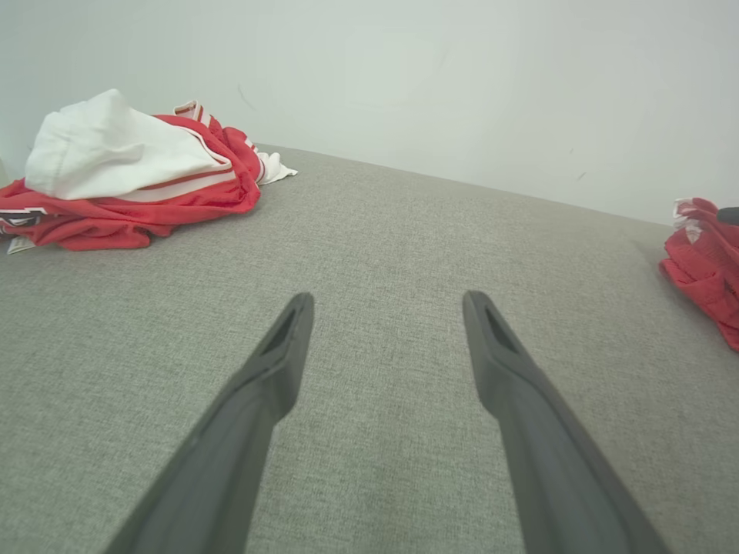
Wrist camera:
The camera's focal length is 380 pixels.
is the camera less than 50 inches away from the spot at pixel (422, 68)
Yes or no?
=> Yes
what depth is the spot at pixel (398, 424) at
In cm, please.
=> About 19.0 centimetres from the camera.
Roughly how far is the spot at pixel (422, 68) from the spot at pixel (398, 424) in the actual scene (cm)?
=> ~55.4 centimetres
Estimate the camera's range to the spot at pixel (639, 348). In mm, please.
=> Close to 241 millimetres.
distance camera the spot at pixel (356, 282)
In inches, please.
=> Looks like 10.4 inches.
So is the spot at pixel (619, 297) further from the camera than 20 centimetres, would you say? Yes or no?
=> Yes
